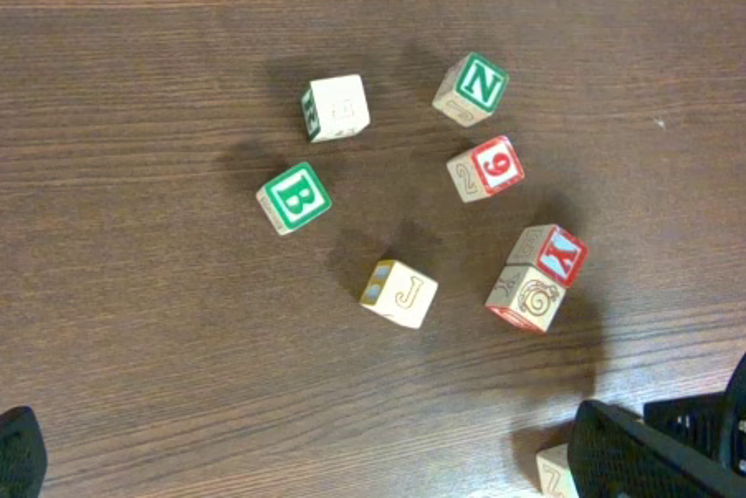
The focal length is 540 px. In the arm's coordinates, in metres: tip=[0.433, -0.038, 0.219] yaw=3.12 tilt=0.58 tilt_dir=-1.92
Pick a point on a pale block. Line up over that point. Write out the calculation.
Pale block: at (399, 292)
Spot straight below the gripper: (230, 333)
Offset right in the image ≈ 0.095 m
Offset up in the image ≈ 0.026 m
Image right, in the arm's axes = (cos(yaw), sin(yaw)) = (cos(3.12), sin(3.12)) = (-1.000, 0.022)
Image up, in the arm's axes = (-sin(yaw), cos(yaw)) = (-0.022, -1.000)
Move = offset right · image right + offset up · image up = 0.095 · (-1.000, 0.022) + 0.026 · (-0.022, -1.000) = (-0.096, -0.024) m
New position = tip + move = (0.433, -0.038) + (-0.096, -0.024) = (0.337, -0.062) m
Length of the move = √((-0.096)² + (-0.024)²) = 0.099 m
Lined up before the move (within 0.02 m)? 0.099 ≥ 0.02, so no
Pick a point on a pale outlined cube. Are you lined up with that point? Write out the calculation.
Pale outlined cube: at (333, 100)
Spot straight below the gripper: (230, 333)
Offset right in the image ≈ 0.054 m
Offset up in the image ≈ 0.136 m
Image right, in the arm's axes = (cos(yaw), sin(yaw)) = (cos(3.12), sin(3.12)) = (-1.000, 0.022)
Image up, in the arm's axes = (-sin(yaw), cos(yaw)) = (-0.022, -1.000)
Move = offset right · image right + offset up · image up = 0.054 · (-1.000, 0.022) + 0.136 · (-0.022, -1.000) = (-0.057, -0.135) m
New position = tip + move = (0.433, -0.038) + (-0.057, -0.135) = (0.376, -0.173) m
Length of the move = √((-0.057)² + (-0.135)²) = 0.147 m
Lined up (within 0.02 m)? 0.147 ≥ 0.02, so no
